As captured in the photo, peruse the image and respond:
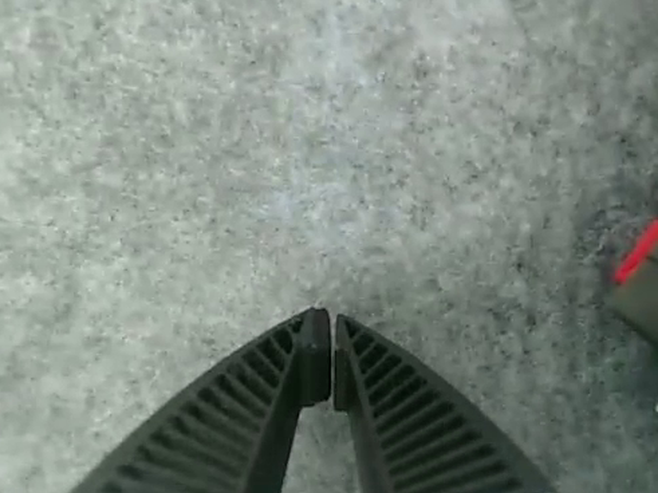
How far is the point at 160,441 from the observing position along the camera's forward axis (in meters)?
0.094

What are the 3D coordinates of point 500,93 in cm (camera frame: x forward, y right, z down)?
(13.6, 3.9, -3.5)

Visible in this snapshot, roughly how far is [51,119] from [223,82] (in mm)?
39

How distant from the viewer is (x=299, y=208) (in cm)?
13.6

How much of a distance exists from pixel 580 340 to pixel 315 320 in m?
0.059

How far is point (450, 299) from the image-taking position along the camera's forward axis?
0.437 feet

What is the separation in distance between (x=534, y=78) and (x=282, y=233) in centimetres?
6.8

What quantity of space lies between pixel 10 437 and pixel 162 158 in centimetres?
6.8

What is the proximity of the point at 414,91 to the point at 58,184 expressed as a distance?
8.3cm

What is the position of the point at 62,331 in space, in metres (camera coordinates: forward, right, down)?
(0.137, -0.058, 0.018)

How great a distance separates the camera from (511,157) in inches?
5.31

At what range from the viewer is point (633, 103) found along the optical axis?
134 mm

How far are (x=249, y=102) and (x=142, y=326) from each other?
2.17 inches

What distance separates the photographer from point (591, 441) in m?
0.129

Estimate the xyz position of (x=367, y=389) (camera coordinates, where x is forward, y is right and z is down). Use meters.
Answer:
(0.109, 0.007, 0.026)

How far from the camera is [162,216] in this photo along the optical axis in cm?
13.8

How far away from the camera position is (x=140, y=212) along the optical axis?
0.138 m

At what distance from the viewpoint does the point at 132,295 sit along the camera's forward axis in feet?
0.448
